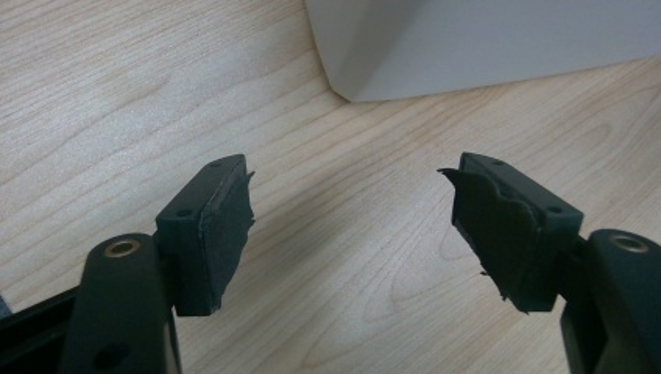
The camera sees the bin at pixel (470,38) at a depth of 0.110 m.
The segment joining the bin at pixel (470,38) and pixel (566,47) has a length of 0.062 m.
The camera is separated from pixel (237,86) by 0.145 m.
In the depth comparison of pixel (381,136) and pixel (108,147), the closer one is pixel (108,147).
Relative to the camera, pixel (359,190) sits at a depth of 0.150 m.
By my estimate, pixel (387,337) is 0.144 m from the camera.
The photo places pixel (566,47) at a depth of 0.140 m.
